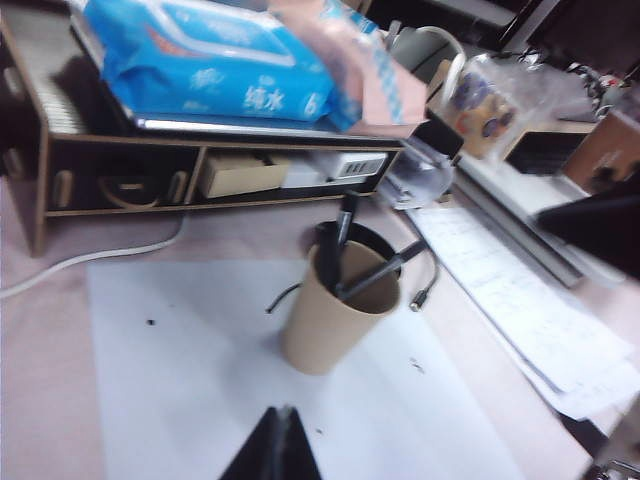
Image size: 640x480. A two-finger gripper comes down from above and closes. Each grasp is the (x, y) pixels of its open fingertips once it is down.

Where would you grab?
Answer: [[298, 255], [396, 320]]

